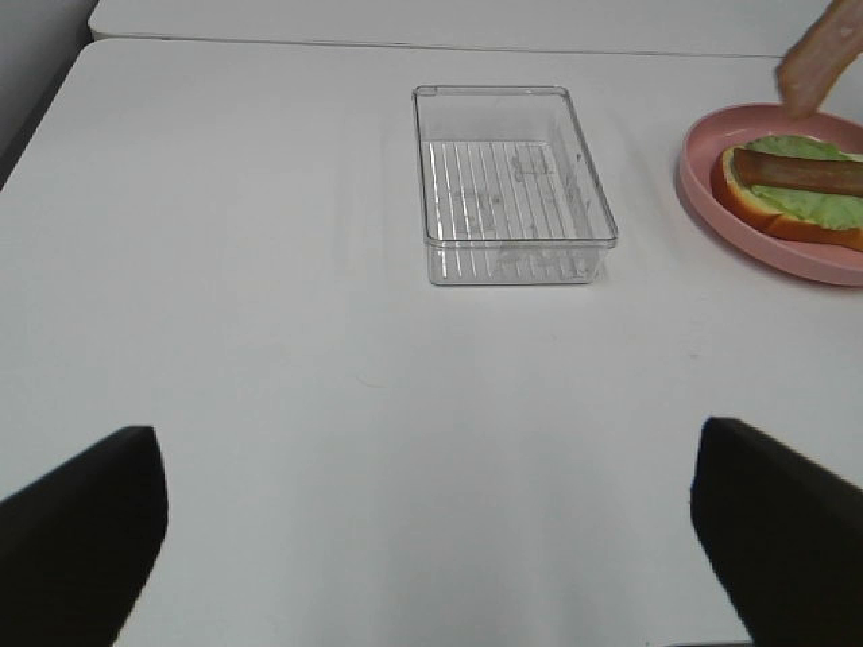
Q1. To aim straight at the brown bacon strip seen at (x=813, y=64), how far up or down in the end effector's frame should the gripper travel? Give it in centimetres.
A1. up: 5.7

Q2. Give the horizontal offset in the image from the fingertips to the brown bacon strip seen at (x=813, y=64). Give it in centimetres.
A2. right: 25.5

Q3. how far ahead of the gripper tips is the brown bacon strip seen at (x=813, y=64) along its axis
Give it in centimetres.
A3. 35.5

